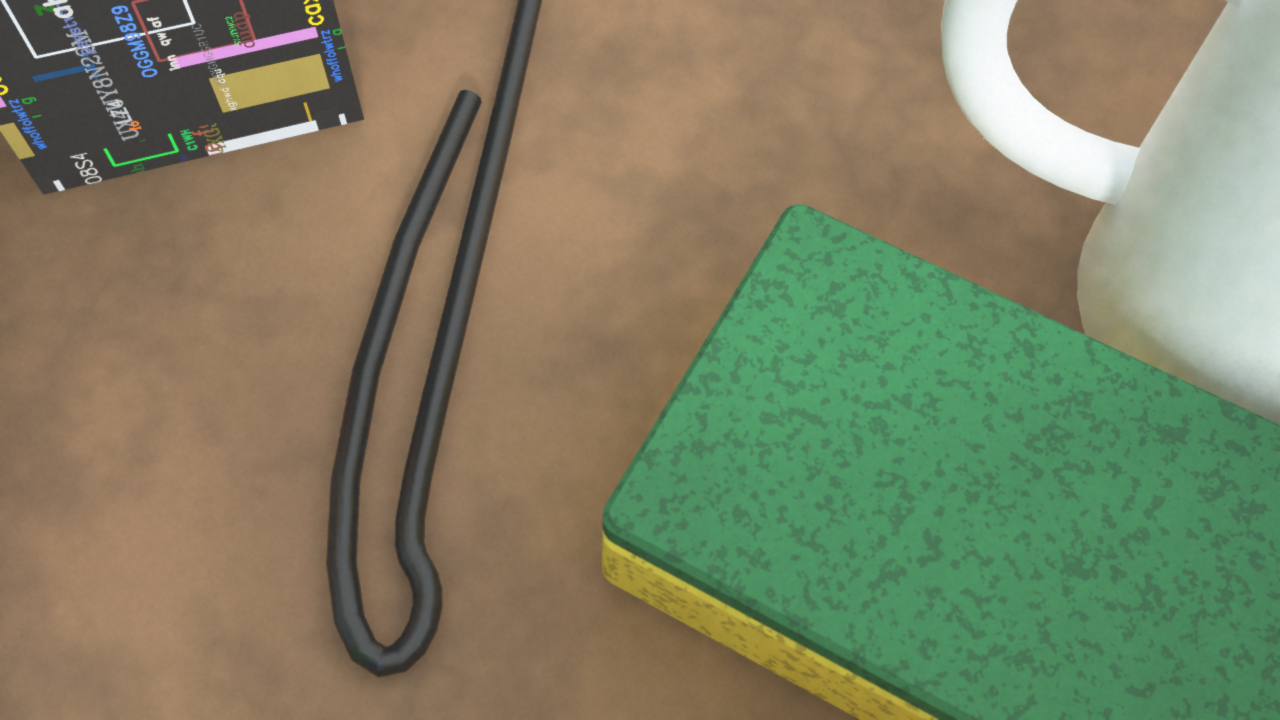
[request] i need the depth for the point at <856, 190>
[cm] Digits only.
[reply] 23.4
[request] From this vantage point, how far off is the point at <61, 140>? [cm] Digits only.
[reply] 21.7
[request] Depth check: which is nearer the camera, the point at <1093, 626> or the point at <82, 460>?
[reply] point at <1093, 626>
[request] If I'm looking through this camera, how far away is the point at <1138, 354>? [cm] Digits only.
[reply] 20.6
